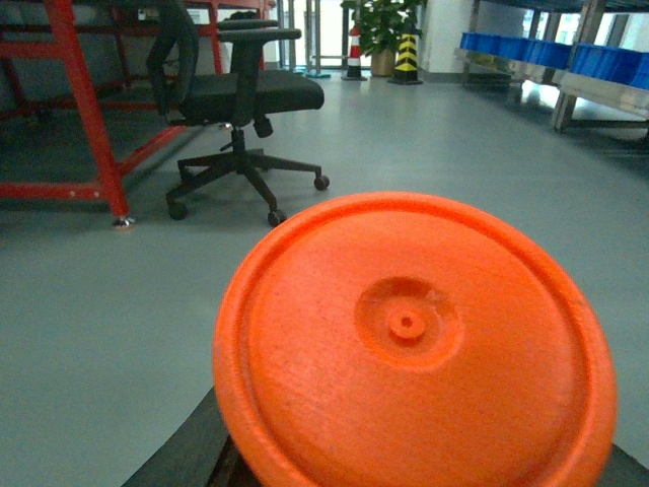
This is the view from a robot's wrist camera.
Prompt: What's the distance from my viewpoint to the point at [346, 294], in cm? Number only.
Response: 6.5

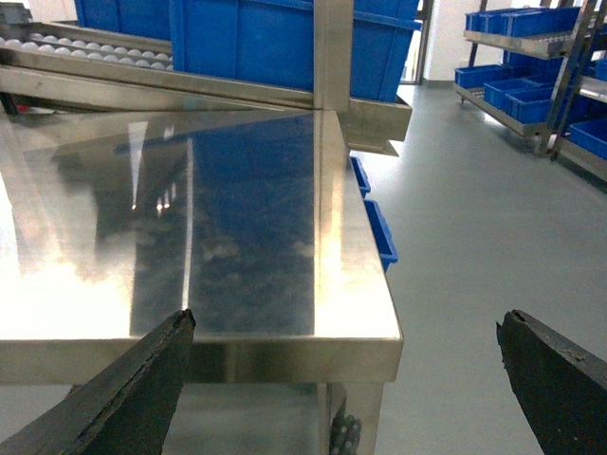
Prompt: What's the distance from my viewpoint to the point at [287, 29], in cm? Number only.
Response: 70.7

